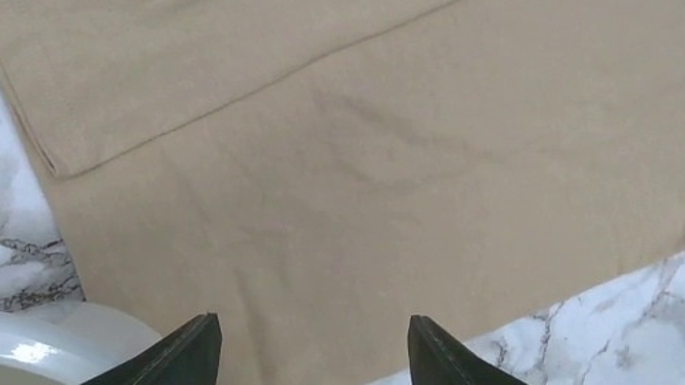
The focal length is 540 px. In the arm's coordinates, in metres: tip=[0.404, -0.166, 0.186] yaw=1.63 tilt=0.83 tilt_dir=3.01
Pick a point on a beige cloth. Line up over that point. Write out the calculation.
Beige cloth: at (376, 123)
Going straight down, the gripper lands at: (264, 274)
Offset right in the image ≈ 0.064 m
Offset up in the image ≈ 0.087 m
Image right, in the arm's axes = (cos(yaw), sin(yaw)) = (cos(1.63), sin(1.63)) = (-0.059, 0.998)
Image up, in the arm's axes = (-sin(yaw), cos(yaw)) = (-0.998, -0.059)
Move = offset right * image right + offset up * image up = 0.064 * (-0.059, 0.998) + 0.087 * (-0.998, -0.059) = (-0.091, 0.059) m
Goal = tip + move = (0.404, -0.166) + (-0.091, 0.059) = (0.313, -0.107) m
Length of the move = sqrt((-0.091)^2 + 0.059^2) = 0.108 m
Lined up before moving (within 0.02 m)? 0.108 >= 0.02, so no
